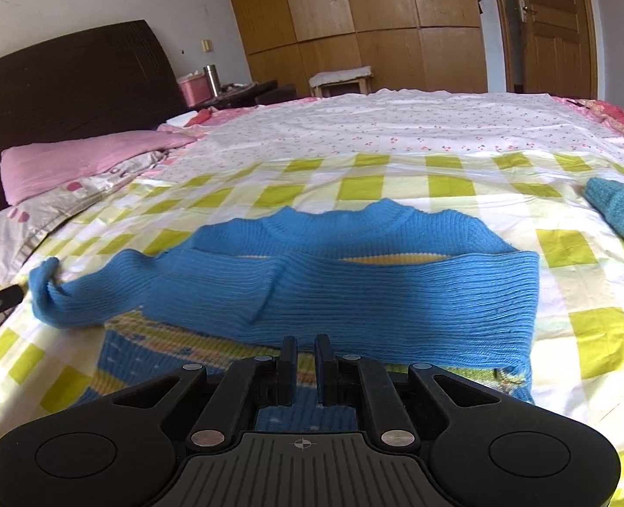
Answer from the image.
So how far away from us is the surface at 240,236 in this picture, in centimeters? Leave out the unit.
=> 34.2
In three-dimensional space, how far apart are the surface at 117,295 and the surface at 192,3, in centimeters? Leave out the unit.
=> 210.6
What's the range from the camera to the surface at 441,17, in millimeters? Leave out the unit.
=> 1555
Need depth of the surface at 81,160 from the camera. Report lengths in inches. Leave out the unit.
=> 30.0
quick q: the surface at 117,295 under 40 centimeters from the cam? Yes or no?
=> yes
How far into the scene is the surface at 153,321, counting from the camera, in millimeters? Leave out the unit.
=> 263
